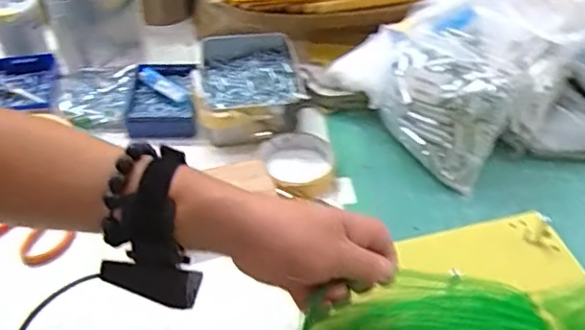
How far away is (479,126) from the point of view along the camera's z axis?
1.925 ft

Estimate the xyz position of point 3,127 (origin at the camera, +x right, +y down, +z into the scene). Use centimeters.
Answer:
(-19.4, -2.5, 39.5)

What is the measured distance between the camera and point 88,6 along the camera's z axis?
719mm

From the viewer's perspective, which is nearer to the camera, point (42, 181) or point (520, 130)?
point (42, 181)

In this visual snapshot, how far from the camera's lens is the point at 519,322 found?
1.472 ft

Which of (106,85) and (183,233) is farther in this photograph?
(106,85)

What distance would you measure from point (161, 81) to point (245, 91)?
11.1 cm

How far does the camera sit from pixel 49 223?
0.415 m

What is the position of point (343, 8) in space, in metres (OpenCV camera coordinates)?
(0.066, -0.200, 0.753)

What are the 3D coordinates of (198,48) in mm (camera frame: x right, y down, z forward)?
(-122, -152, 767)

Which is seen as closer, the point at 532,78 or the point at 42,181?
the point at 42,181

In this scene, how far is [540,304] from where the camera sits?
48.3cm

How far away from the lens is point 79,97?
0.720 m

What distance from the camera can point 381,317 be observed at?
0.433 metres

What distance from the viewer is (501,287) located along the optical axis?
0.467 m

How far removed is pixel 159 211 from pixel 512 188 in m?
0.389

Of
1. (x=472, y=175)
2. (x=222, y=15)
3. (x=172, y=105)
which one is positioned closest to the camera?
(x=472, y=175)

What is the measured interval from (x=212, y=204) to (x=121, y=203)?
0.063m

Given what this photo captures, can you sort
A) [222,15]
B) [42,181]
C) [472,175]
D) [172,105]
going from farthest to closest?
[222,15] > [172,105] > [472,175] > [42,181]

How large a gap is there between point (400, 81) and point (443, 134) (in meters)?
0.100

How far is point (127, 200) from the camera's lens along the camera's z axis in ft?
1.307

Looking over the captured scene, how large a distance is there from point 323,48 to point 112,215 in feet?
1.498

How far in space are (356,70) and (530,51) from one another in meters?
0.199
